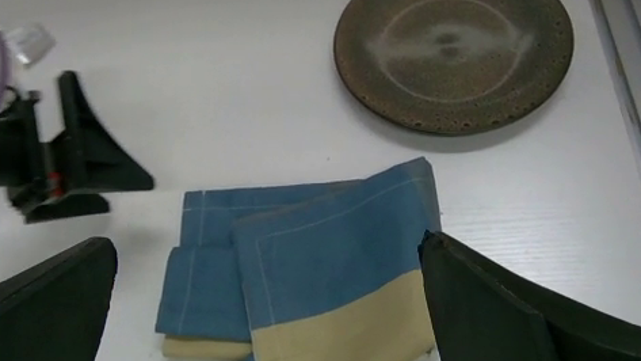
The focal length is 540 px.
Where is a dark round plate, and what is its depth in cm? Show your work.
Position in the image: (453, 44)
Edge pixels: (334, 45), (572, 45)
Size in pixels = 572 - 334 = 238 px
Actual size ≈ 23.9 cm
Depth = focal length × actual size / size in pixels = 540 × 23.9 / 238 = 54.2 cm
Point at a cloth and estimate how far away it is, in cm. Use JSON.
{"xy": [339, 320], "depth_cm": 43.3}
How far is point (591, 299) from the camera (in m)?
0.437
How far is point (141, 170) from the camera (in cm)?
47.3
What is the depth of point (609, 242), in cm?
45.5
